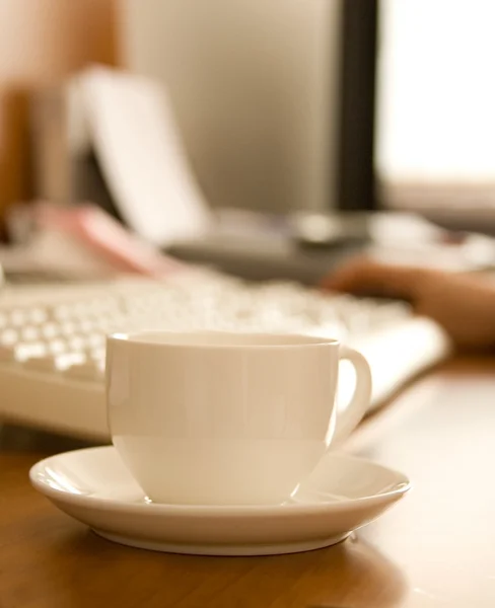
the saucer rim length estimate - 134 mm
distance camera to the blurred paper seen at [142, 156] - 1663 mm
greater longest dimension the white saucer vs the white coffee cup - the white saucer
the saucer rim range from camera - 561 mm
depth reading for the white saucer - 558 mm
